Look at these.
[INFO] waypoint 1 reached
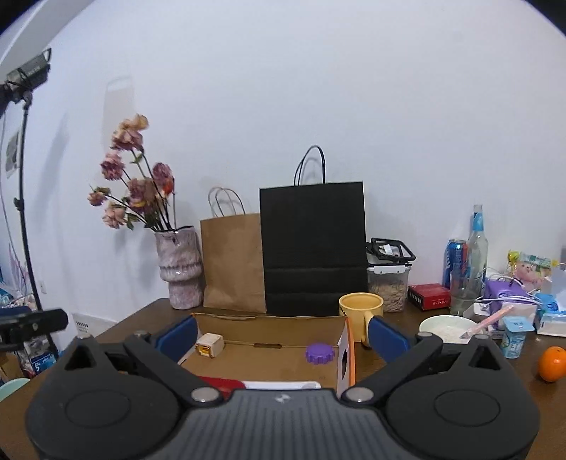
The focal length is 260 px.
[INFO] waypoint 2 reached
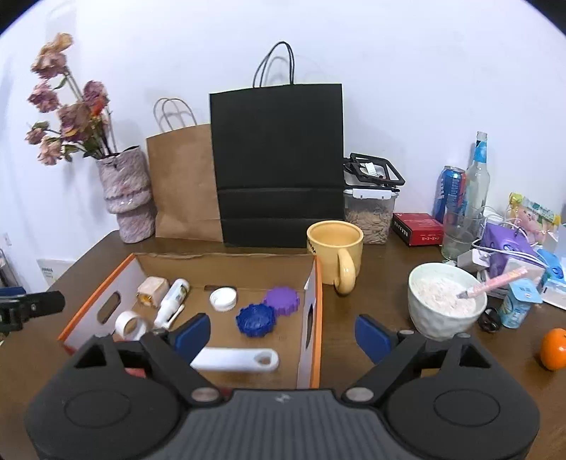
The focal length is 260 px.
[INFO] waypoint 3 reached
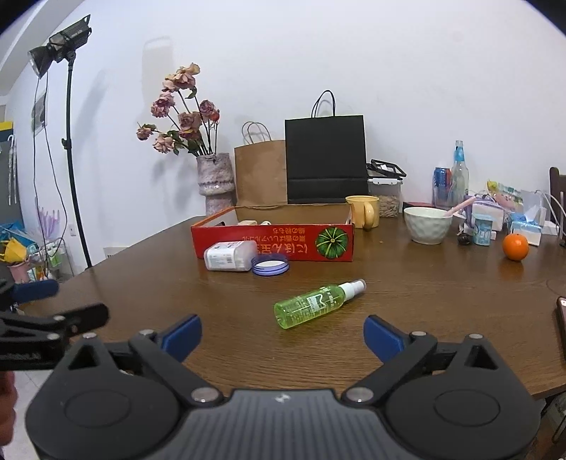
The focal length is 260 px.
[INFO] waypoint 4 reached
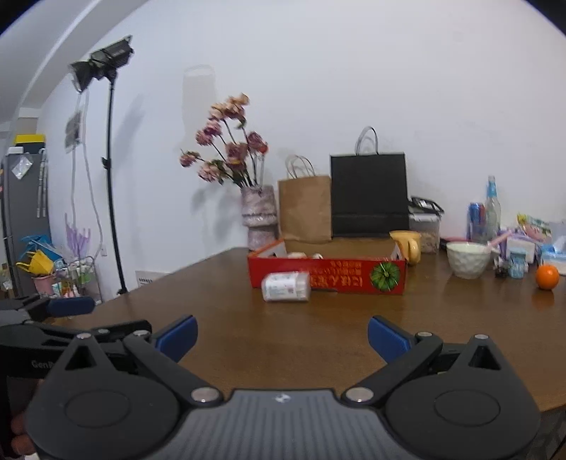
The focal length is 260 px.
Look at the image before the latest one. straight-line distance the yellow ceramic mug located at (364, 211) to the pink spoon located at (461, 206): 24.8 cm
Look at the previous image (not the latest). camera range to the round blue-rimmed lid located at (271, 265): 43.9 cm
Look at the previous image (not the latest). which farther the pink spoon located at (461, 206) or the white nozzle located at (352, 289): The pink spoon
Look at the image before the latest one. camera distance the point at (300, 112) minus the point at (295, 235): 35.1 cm
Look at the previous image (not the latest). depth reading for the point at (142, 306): 36.7 cm
